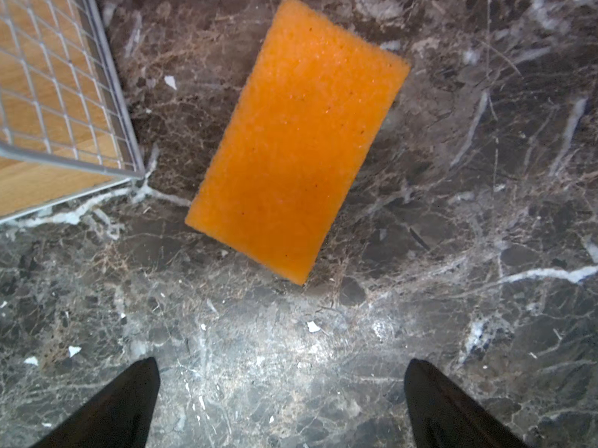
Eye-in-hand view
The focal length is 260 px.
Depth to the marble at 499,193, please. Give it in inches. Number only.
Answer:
5.8
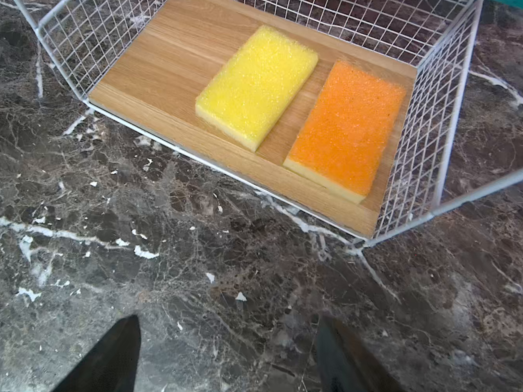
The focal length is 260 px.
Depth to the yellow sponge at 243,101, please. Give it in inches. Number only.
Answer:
9.5
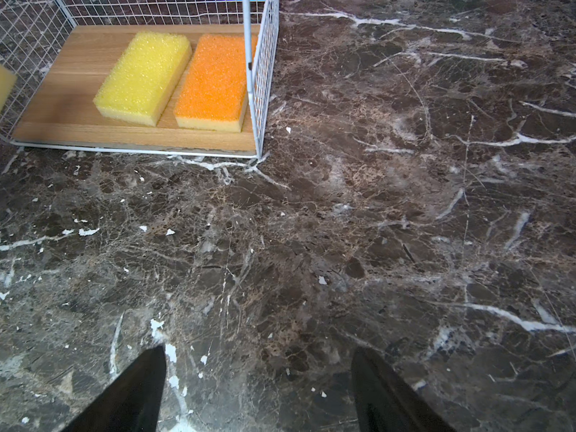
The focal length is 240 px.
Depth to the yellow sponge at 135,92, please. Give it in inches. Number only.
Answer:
10.4
